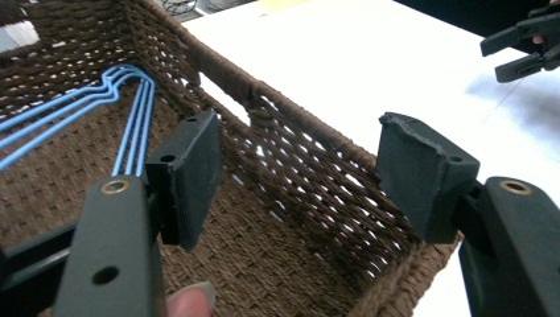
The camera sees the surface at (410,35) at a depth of 514 mm.
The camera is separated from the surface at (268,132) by 213 mm.
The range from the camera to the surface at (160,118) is 324 mm.
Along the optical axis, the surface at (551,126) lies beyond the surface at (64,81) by 51 mm.
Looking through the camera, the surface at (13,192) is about 250 mm away.
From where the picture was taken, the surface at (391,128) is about 108 mm away.
